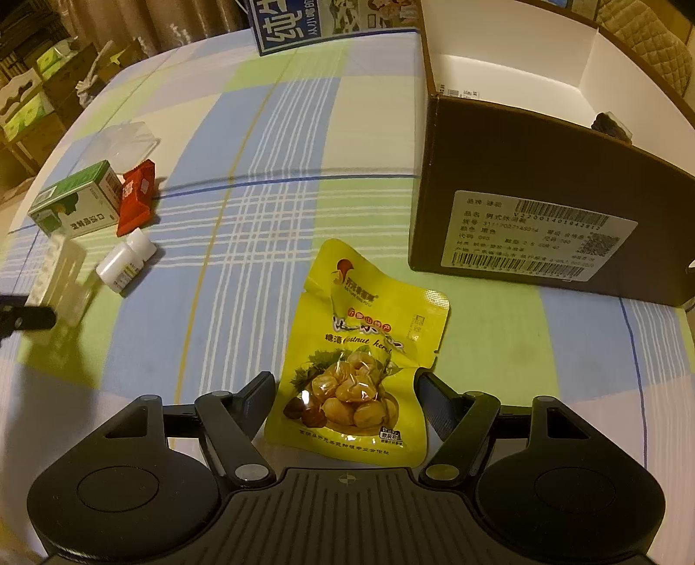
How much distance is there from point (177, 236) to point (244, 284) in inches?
3.19

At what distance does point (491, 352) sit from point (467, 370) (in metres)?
0.019

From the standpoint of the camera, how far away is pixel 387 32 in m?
0.369

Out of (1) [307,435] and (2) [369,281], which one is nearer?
(1) [307,435]

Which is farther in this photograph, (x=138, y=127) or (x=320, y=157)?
(x=138, y=127)

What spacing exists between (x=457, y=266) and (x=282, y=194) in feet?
0.454

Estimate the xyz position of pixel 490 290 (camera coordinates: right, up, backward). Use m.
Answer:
(0.088, 0.007, -0.187)

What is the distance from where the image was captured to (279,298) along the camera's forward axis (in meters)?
0.196

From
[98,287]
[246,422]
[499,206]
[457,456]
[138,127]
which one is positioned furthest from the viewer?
[138,127]

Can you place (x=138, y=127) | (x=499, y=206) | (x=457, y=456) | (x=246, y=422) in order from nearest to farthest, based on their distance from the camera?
(x=457, y=456)
(x=246, y=422)
(x=499, y=206)
(x=138, y=127)

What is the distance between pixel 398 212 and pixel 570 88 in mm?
367

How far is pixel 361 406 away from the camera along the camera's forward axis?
0.425 feet

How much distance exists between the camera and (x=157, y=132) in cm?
29.9

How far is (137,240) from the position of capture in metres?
0.201

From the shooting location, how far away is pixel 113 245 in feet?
0.761

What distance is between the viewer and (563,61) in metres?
0.268

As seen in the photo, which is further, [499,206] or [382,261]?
[382,261]

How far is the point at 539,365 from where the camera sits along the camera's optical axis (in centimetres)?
16.3

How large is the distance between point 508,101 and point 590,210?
0.812 feet

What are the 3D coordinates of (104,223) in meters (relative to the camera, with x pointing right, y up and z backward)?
(-0.230, 0.074, -0.240)

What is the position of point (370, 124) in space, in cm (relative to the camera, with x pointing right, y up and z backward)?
(2.1, 15.9, -26.3)

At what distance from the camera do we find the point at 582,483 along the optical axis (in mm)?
45

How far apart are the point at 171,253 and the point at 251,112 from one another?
0.178 m
